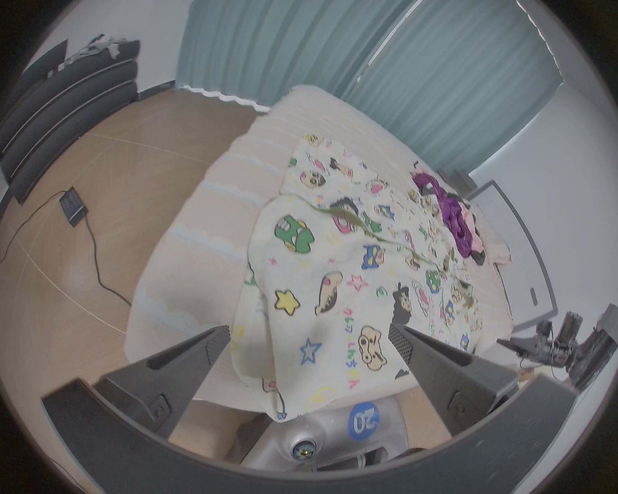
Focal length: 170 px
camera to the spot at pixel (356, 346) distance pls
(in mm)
151 mm.
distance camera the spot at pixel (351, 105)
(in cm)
116.0 cm.
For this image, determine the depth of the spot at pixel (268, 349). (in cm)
12.1 cm.
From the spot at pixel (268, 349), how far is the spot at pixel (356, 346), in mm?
89 mm.
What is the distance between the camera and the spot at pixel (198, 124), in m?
0.832 m.
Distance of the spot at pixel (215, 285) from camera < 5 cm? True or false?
False.
